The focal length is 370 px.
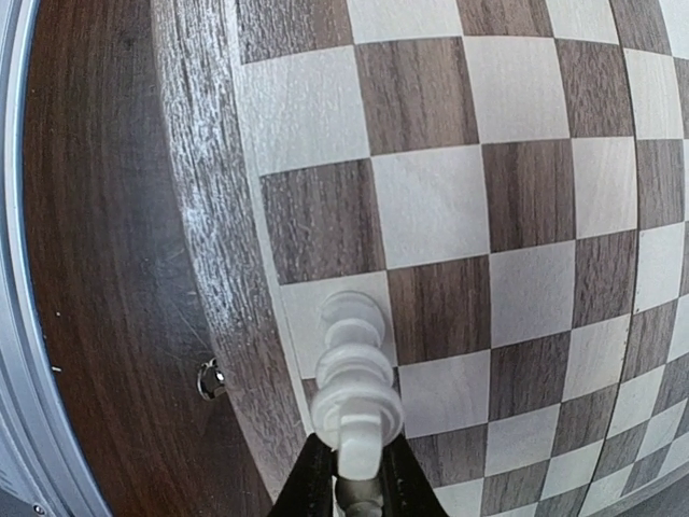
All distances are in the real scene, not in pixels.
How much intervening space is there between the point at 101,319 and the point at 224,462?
8.5 cm

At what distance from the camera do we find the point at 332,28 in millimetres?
83

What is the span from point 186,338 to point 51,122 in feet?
0.351

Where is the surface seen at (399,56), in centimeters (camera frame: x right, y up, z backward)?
(1.3, 5.2, -8.5)

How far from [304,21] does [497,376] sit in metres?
0.120

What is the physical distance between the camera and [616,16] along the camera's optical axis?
8.0 cm

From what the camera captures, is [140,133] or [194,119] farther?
[140,133]

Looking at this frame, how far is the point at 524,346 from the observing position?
105mm

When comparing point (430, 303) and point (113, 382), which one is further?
point (113, 382)

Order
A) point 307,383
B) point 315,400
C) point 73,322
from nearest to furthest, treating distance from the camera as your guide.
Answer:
1. point 315,400
2. point 307,383
3. point 73,322

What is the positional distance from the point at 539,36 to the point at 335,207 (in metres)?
0.078

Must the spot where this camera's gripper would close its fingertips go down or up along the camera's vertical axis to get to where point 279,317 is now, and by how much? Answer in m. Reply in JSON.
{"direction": "up", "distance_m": 0.037}

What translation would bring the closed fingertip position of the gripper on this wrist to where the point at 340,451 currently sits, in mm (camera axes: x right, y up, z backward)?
(-3, 25, 43)

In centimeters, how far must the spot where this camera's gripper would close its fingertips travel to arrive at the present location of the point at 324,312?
4.0

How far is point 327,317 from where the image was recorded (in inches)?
3.84

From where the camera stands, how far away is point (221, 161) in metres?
0.091

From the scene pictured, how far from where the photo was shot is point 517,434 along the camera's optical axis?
114 millimetres

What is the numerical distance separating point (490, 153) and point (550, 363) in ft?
0.237

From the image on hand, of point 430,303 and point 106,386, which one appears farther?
point 106,386

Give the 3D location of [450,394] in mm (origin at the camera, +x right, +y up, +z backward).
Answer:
(32, -45, -109)

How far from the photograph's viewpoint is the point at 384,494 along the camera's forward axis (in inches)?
2.74

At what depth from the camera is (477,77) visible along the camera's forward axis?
8.6 centimetres

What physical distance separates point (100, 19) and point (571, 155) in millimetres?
174

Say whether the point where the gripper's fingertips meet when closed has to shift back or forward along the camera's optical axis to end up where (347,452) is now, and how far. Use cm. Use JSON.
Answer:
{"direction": "back", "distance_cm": 4.3}

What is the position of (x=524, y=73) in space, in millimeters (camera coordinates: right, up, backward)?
(49, 51, -86)

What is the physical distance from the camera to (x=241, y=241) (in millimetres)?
96

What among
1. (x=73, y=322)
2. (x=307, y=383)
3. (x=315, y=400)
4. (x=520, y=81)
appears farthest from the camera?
(x=73, y=322)
